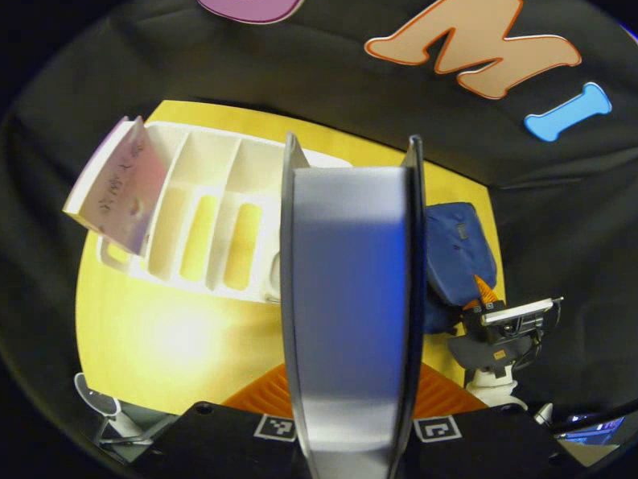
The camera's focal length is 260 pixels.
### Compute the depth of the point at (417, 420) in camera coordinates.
6.4 cm

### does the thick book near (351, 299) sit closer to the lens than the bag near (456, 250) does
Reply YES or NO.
YES

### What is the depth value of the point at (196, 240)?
43.1 cm

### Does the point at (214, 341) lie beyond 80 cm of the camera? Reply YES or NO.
NO

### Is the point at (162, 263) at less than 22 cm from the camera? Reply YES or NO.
NO

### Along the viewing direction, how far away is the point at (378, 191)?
6.7 cm

